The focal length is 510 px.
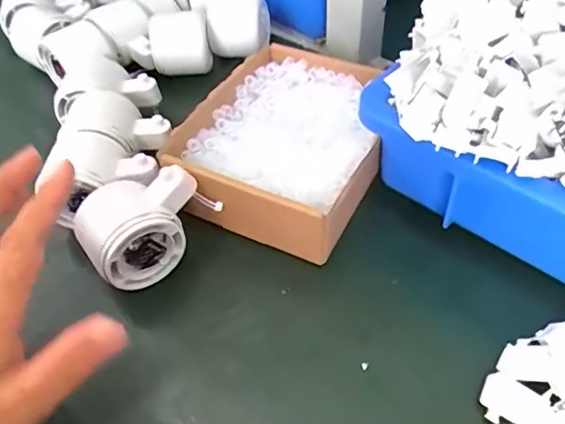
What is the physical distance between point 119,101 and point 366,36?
23.0 cm

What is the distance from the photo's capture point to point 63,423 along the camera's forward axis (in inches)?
11.51

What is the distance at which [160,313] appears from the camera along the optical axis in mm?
346

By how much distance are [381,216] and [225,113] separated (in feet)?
0.487

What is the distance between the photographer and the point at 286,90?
0.435 metres

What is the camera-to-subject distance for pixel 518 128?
273mm

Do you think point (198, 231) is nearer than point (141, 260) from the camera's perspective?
No

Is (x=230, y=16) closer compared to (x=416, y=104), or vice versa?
(x=416, y=104)

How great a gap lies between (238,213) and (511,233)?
182mm

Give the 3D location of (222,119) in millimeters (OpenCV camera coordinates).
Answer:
(-48, -74, 409)

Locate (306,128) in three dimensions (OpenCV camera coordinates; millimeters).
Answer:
(19, -68, 413)

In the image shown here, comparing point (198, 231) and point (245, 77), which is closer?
point (198, 231)

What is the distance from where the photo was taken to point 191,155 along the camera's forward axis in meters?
0.382

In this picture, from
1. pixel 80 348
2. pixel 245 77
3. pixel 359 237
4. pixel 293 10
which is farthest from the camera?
pixel 293 10

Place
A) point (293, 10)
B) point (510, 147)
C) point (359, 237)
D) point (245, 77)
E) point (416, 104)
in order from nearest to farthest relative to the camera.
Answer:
1. point (510, 147)
2. point (416, 104)
3. point (359, 237)
4. point (245, 77)
5. point (293, 10)

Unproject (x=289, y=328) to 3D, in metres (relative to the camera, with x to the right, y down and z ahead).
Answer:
(0.004, 0.074, 0.327)

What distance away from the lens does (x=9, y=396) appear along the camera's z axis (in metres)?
0.225

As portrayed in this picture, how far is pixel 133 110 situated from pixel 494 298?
310 mm

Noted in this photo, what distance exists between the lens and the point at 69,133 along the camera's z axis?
0.385m

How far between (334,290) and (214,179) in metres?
0.111

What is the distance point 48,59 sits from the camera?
486 mm

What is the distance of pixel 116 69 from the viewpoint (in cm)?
46.5

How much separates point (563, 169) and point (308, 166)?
0.163m
